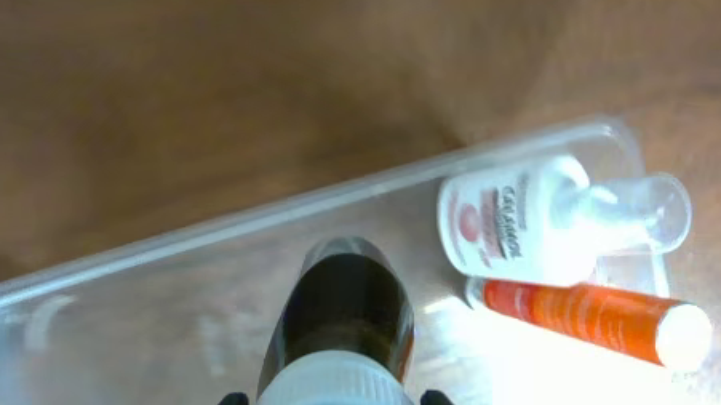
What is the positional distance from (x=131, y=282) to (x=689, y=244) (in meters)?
0.380

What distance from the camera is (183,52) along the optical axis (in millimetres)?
283

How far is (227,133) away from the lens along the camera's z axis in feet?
0.949

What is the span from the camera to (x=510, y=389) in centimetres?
33.8

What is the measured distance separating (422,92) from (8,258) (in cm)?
24.7

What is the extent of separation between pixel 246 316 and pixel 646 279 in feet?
0.921

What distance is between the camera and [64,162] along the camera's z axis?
264 mm

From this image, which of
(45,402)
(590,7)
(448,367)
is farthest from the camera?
(590,7)

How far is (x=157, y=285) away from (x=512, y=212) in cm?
18.8

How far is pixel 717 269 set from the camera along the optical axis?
392 mm

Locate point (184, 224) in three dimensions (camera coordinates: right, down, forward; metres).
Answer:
(-0.097, 0.012, 0.281)

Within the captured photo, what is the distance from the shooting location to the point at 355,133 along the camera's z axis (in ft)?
1.020

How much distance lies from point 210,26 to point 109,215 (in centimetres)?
11.6

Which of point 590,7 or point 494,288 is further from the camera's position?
point 590,7

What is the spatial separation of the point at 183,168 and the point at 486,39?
8.01 inches

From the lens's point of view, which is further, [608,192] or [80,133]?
[80,133]

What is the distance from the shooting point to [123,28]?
0.902 ft

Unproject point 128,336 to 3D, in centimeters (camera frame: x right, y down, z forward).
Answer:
(-12.5, 7.2, 27.0)

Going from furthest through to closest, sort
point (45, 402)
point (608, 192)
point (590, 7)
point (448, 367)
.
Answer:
point (590, 7), point (448, 367), point (45, 402), point (608, 192)

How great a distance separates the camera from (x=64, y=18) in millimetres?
266

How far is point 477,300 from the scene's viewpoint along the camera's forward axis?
0.321 m

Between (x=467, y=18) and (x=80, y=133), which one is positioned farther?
(x=467, y=18)

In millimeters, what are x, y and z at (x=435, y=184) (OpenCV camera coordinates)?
(46, -10, 325)
